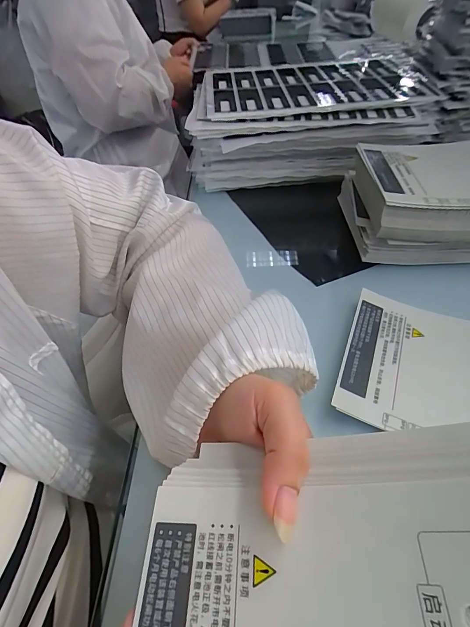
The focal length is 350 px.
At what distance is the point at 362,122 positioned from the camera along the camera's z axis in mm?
408

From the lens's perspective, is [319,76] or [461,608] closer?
[461,608]

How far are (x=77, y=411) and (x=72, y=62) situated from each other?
0.723 m

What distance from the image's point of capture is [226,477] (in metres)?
0.176

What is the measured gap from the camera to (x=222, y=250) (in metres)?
0.321

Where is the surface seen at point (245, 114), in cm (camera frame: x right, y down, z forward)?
(1.2, -23.4, 41.1)

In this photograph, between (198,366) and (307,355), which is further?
(307,355)

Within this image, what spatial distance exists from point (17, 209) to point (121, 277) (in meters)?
0.109

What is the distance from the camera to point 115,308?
0.348 m

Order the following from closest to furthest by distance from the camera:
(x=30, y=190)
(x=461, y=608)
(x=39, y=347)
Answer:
1. (x=461, y=608)
2. (x=30, y=190)
3. (x=39, y=347)

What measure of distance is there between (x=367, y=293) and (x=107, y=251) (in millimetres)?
233

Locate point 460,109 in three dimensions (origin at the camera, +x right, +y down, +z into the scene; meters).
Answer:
(0.278, -0.252, 0.431)

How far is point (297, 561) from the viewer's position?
0.145 m

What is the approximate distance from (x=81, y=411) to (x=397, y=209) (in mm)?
338

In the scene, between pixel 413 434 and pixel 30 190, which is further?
pixel 30 190

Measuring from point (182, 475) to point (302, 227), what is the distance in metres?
0.415

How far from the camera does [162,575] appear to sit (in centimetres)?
15.3

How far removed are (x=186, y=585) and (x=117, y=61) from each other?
2.908ft

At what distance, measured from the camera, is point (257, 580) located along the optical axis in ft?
0.476

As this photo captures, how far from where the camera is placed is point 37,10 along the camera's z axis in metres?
0.691

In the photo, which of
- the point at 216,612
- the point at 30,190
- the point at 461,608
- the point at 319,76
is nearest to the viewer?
the point at 461,608

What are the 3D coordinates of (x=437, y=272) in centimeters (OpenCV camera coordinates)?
(21.0, -4.2, 36.3)

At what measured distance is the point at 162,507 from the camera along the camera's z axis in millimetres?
170
